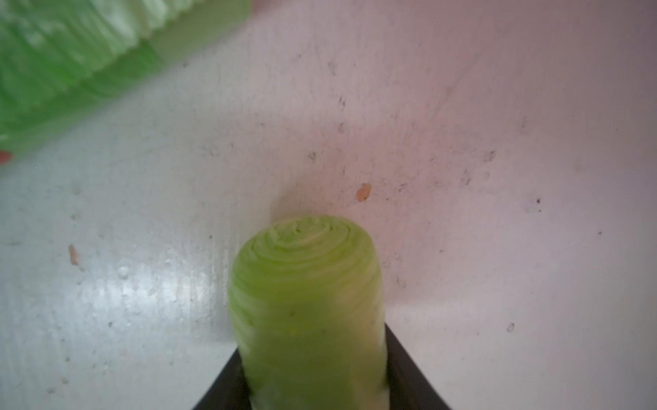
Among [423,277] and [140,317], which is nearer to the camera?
[140,317]

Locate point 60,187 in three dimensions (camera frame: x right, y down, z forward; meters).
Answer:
(-0.085, -0.005, 0.076)

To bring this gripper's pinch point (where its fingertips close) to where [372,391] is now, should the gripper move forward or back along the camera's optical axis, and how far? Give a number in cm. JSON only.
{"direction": "back", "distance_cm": 2.9}

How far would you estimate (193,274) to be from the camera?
92mm

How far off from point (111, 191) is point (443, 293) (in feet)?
0.503

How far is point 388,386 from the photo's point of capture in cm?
6.5

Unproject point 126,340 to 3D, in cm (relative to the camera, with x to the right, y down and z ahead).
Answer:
(-7.7, 5.1, 9.3)

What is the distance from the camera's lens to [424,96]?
9.7 cm

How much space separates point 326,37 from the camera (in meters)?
0.083

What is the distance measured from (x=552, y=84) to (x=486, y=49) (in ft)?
0.138

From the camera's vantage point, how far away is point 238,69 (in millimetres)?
79

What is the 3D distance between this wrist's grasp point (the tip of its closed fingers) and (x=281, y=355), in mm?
36

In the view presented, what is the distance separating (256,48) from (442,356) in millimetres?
171

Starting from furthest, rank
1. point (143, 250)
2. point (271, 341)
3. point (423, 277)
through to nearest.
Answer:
point (423, 277) → point (143, 250) → point (271, 341)

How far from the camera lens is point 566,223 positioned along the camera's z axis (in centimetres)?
13.1

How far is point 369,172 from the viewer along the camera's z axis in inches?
3.90

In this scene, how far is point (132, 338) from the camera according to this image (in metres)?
0.093

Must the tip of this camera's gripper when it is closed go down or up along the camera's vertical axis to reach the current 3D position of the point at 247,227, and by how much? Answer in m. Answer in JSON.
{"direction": "up", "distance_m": 0.042}

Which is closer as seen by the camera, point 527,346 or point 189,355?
point 189,355

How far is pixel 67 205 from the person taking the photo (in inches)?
3.06

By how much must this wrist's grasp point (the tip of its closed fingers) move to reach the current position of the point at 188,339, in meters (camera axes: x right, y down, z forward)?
(-0.055, 0.003, 0.003)

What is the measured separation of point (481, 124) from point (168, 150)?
0.131 meters

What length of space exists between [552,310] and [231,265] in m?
0.195

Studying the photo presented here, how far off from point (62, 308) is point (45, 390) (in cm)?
3.5

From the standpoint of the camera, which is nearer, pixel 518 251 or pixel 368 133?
pixel 368 133

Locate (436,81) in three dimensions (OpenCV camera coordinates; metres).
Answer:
(0.050, -0.048, 0.096)

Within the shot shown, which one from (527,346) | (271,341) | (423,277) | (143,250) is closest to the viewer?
(271,341)
